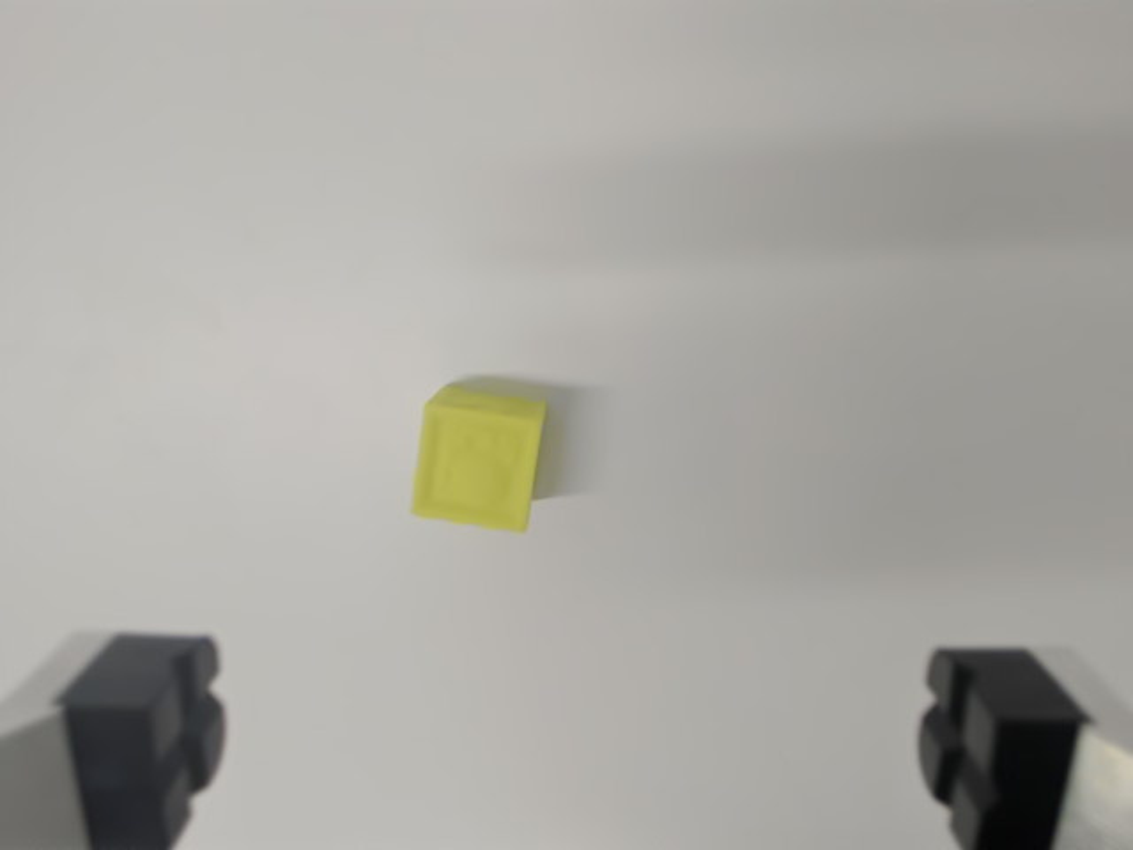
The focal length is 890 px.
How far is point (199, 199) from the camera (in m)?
0.44
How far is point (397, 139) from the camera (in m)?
0.43
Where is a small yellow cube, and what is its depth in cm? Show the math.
Position in the image: (478, 461)
Edge pixels: (467, 524), (488, 394)
Span in pixels = √((488 - 467)² + (524 - 394)²) = 132 px
Real span ≈ 6.3 cm
Distance = focal length × real span / span in pixels = 890 × 6.3 / 132 = 42.5 cm
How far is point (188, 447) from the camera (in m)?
0.46
